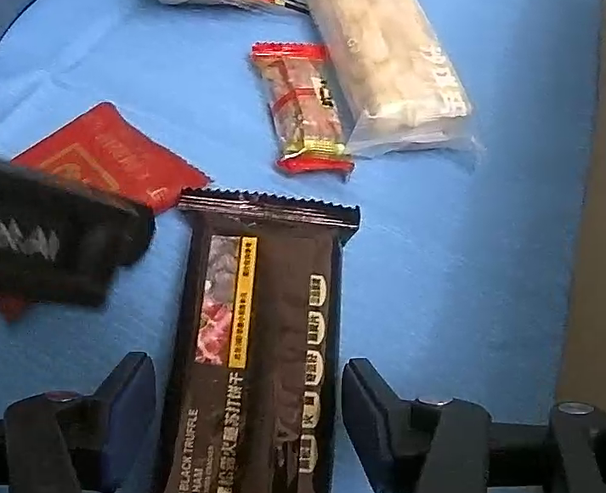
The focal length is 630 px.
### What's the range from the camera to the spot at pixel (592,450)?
3.3 inches

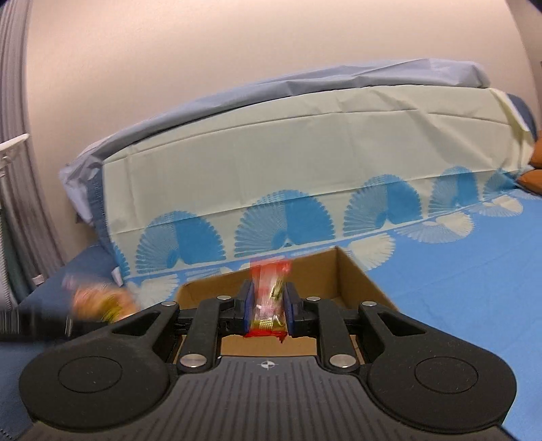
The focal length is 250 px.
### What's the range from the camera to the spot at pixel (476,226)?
21.6 inches

